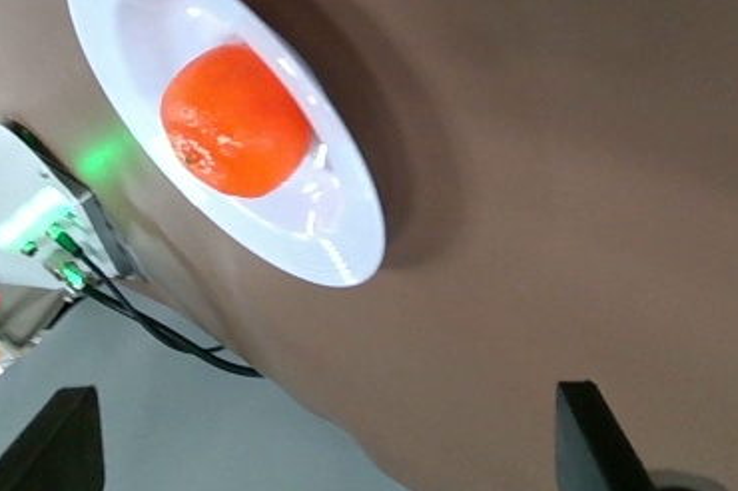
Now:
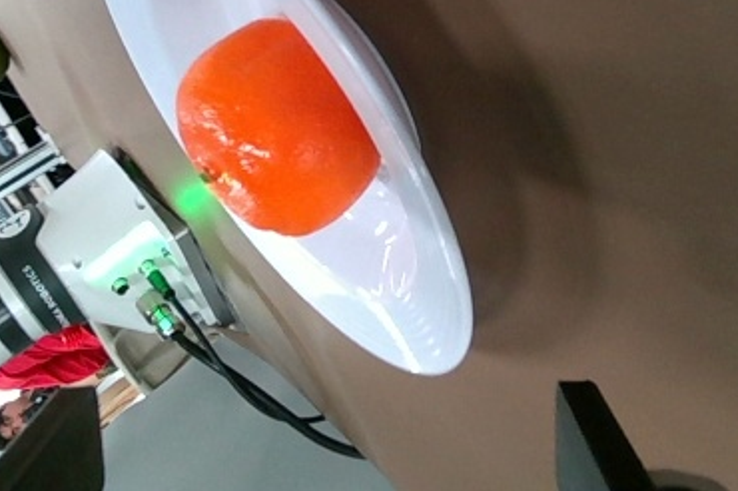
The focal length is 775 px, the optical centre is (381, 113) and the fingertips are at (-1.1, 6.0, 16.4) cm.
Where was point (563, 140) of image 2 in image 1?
[440, 127]
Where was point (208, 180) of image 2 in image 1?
[189, 162]
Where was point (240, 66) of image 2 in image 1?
[215, 81]
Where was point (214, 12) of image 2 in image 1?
[169, 33]
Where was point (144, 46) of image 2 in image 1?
[103, 56]
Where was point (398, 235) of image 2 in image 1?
[324, 192]
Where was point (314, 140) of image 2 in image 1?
[271, 132]
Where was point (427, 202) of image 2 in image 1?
[360, 173]
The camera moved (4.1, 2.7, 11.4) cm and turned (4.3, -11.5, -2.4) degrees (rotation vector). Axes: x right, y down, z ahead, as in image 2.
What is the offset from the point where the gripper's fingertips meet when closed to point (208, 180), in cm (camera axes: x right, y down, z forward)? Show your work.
Same point in image 1: (189, 162)
Lens distortion: small
Corrected for the turn = (189, 162) rotated by (-4.3, 11.5, 2.4) degrees = (345, 214)
Disparity in x = 345 - 208 = 137 px
Pixels from centre = 345 - 381 = -36 px
Depth = (focal length × move right - pixels from centre × move ahead) / disparity = (775 × 4.1 - (-36) × 11.4) / 137 = (3177.5 - (-410.4)) / 137 = 3587.9 / 137 = 26.2 cm
Right of the camera = (x - centre x) × depth / focal length = (208 - 381) × 26.2 / 775 = -5.8 cm
Down from the camera = (y - centre y) × depth / focal length = (180 - 113) × 26.2 / 775 = 2.3 cm
From the fingertips = (right, down, depth) - fingertips = (-5.8, 2.3, 26.2) - (-1.1, 6.0, 16.4) = (-4.7, -3.7, 9.8) cm
Between the fingers? no
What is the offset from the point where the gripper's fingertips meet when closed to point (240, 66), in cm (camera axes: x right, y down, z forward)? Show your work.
Same point in image 1: (215, 81)
Lens distortion: small
Corrected for the turn = (215, 81) rotated by (-4.3, 11.5, 2.4) degrees = (373, 136)
Disparity in x = 373 - 240 = 133 px
Pixels from centre = 373 - 381 = -8 px
Depth = (focal length × move right - pixels from centre × move ahead) / disparity = (775 × 4.1 - (-8) × 11.4) / 133 = (3177.5 - (-91.2)) / 133 = 3268.7 / 133 = 24.6 cm
Right of the camera = (x - centre x) × depth / focal length = (240 - 381) × 24.6 / 775 = -4.5 cm
Down from the camera = (y - centre y) × depth / focal length = (66 - 113) × 24.6 / 775 = -1.5 cm
From the fingertips = (right, down, depth) - fingertips = (-4.5, -1.5, 24.6) - (-1.1, 6.0, 16.4) = (-3.4, -7.5, 8.2) cm
Between the fingers? no
